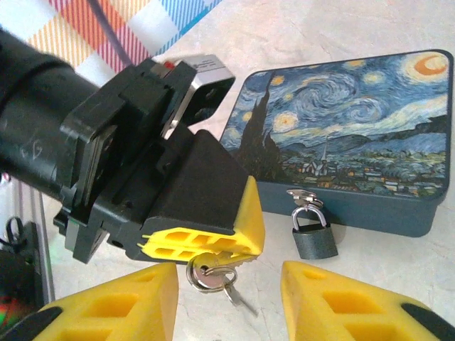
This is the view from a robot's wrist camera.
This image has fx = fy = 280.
gripper line-up move for the swirl-painted box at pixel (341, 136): 8.5 centimetres to the right; 0.4 centimetres up
side offset from the gripper to the small dark padlock: 7.0 centimetres to the right
sideways alignment to the silvery key: 0.7 centimetres to the left
approach-axis distance from the fingertips to the small dark padlock: 11.4 centimetres
the silvery key observed depth: 13.8 centimetres
